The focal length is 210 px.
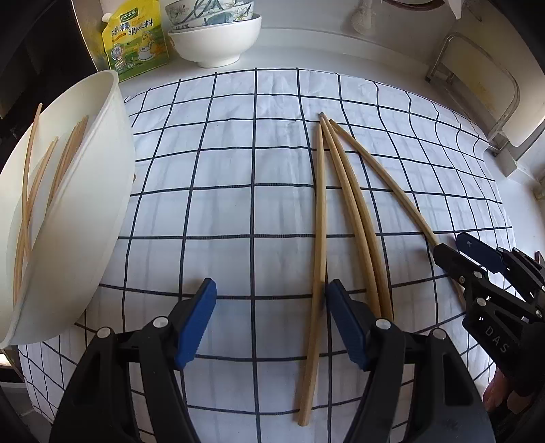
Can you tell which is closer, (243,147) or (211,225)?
(211,225)

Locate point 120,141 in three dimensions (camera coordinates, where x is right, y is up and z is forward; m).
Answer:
(-0.104, 0.060, 0.106)

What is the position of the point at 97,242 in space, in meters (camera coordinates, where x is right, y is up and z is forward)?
(-0.109, -0.008, 0.096)

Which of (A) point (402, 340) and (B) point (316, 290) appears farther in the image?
(B) point (316, 290)

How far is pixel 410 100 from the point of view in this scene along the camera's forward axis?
0.586 feet

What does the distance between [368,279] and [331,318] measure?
35mm

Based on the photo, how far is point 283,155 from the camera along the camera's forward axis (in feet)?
0.53

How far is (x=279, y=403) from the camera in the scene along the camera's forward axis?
9.5cm

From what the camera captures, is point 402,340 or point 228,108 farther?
point 228,108

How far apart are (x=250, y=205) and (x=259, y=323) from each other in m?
0.08

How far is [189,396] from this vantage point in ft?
0.31

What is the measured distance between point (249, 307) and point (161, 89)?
0.855 feet

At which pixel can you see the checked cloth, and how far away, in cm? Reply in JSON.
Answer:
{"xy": [221, 164], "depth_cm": 15.7}

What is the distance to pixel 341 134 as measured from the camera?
17.4 centimetres

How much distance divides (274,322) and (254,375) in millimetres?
37

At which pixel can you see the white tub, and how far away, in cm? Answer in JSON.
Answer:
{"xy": [112, 164], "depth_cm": 9.9}

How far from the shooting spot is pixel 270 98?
0.19 meters

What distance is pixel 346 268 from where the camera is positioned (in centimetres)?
13.0

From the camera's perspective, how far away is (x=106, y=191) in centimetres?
9.7
